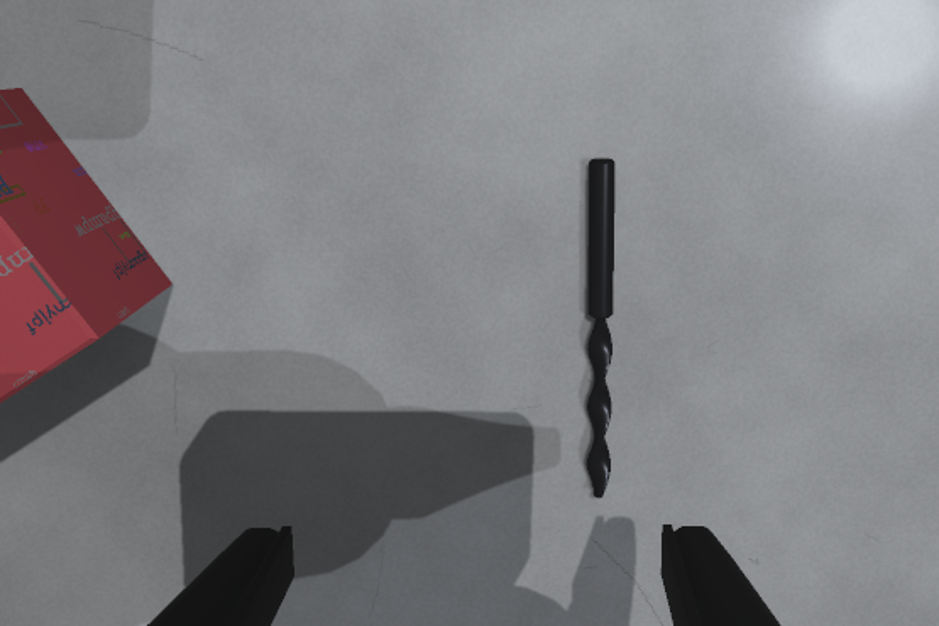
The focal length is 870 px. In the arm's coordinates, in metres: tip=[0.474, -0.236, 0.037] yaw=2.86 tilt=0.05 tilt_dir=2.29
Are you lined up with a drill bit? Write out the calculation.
Drill bit: pixel (601, 312)
Going straight down, the gripper lands at: (482, 435)
Offset right in the picture: about 0.025 m
Offset up in the picture: about 0.029 m
Picture right, in the arm's axes = (cos(yaw), sin(yaw)) = (cos(2.86), sin(2.86)) = (-0.961, 0.278)
Picture up, in the arm's axes = (-sin(yaw), cos(yaw)) = (-0.278, -0.961)
Move = offset right * picture right + offset up * picture up = 0.025 * (-0.961, 0.278) + 0.029 * (-0.278, -0.961) = (-0.032, -0.021) m
Target = tip + move = (0.474, -0.236) + (-0.032, -0.021) = (0.442, -0.257) m
Distance to move = sqrt((-0.032)^2 + (-0.021)^2) = 0.038 m
Lined up (within 0.02 m)? 0.038 >= 0.02, so no
